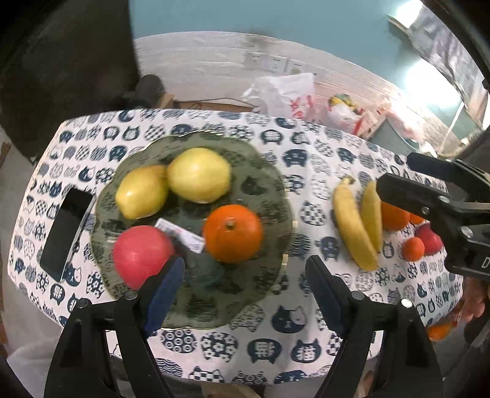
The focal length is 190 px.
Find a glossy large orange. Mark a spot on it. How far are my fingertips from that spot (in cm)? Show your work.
Where the fingertips would meet: at (243, 255), depth ≈ 13.1 cm
Glossy large orange: at (232, 230), depth ≈ 18.2 cm
Ahead = object depth − fingertip depth = 18.2 − 13.1 = 5.1 cm
Right of the fingertips ≈ -1.1 cm
Down from the fingertips ≈ -1.2 cm
Straight-line distance = √(ahead² + right² + down²) = √(5.1² + (-1.1)² + (-1.2)²) = 5.4 cm
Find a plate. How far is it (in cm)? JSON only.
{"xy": [215, 290], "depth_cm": 20.7}
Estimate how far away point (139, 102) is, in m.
0.574
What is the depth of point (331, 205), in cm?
25.2
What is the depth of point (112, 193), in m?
0.209
